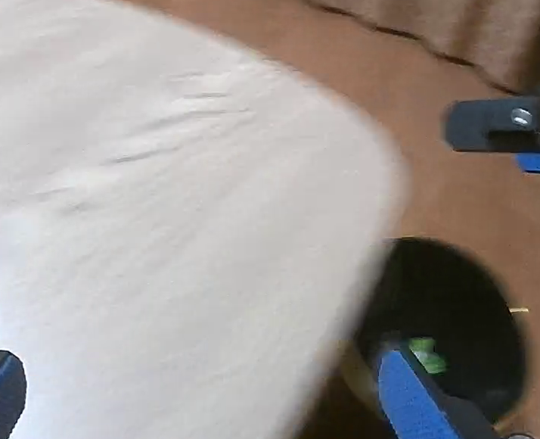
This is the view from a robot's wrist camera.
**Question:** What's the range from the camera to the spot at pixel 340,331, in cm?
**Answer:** About 21 centimeters

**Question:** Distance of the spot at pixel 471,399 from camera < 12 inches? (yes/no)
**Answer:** No

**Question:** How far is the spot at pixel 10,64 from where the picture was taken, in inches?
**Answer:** About 12 inches

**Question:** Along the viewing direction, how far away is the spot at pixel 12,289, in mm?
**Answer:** About 183 millimeters

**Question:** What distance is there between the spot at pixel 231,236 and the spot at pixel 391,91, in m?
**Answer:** About 1.24 meters

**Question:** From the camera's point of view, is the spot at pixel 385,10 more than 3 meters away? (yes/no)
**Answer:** No

